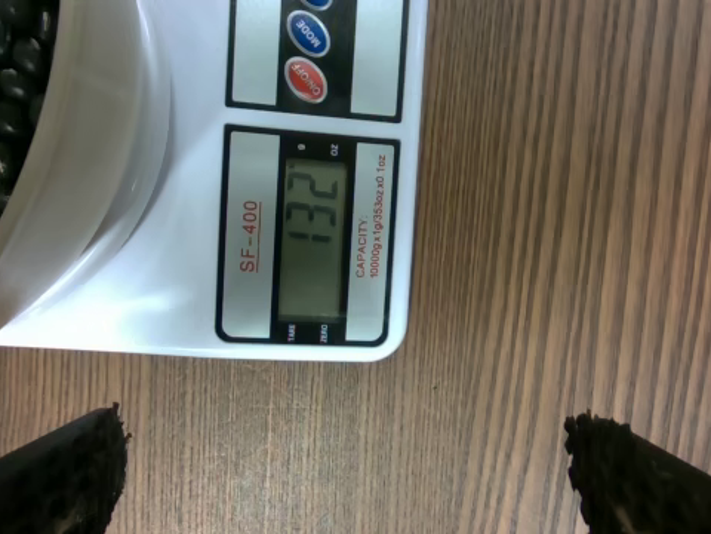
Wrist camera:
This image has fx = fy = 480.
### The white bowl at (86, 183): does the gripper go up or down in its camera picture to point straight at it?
up

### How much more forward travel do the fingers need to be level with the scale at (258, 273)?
66 millimeters

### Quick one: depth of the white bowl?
88 millimeters

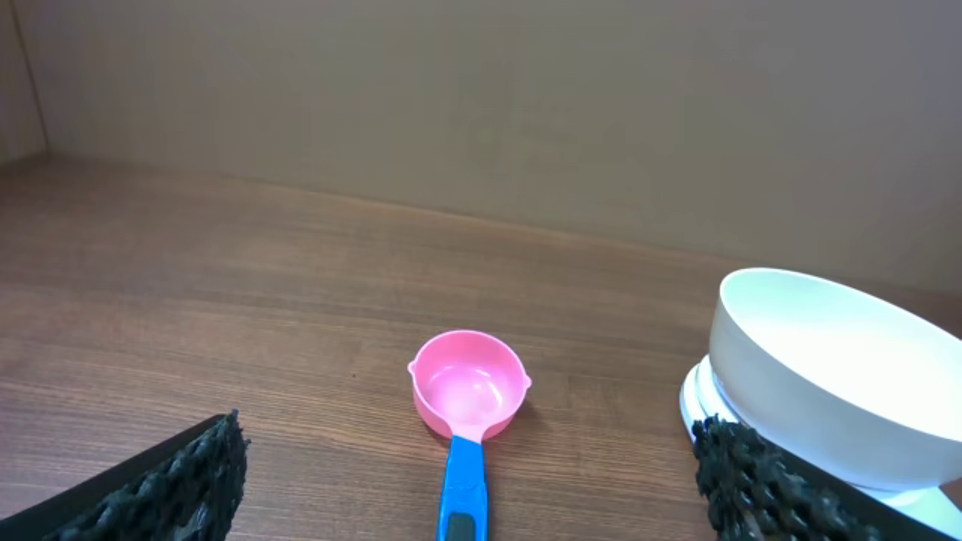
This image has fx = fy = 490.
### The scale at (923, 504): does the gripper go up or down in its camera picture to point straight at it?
down

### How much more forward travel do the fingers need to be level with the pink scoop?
204 millimeters

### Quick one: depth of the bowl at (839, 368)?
363 millimeters

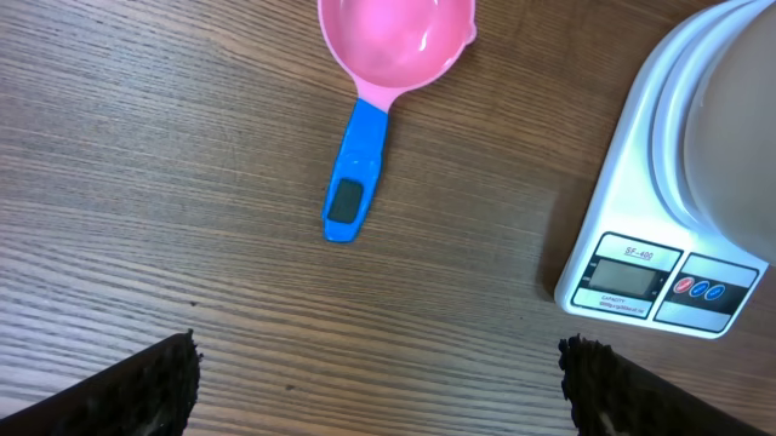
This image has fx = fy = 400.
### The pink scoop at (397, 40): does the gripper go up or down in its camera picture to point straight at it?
up

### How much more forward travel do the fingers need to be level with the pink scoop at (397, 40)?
166 millimeters

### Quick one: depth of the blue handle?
209 millimeters

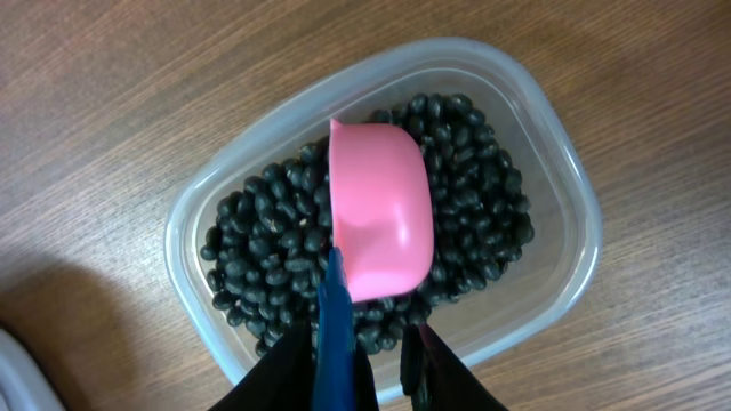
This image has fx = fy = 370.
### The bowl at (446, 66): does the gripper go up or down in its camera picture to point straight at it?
up

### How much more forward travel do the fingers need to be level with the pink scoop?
48 millimeters

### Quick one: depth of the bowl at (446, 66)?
134 millimeters

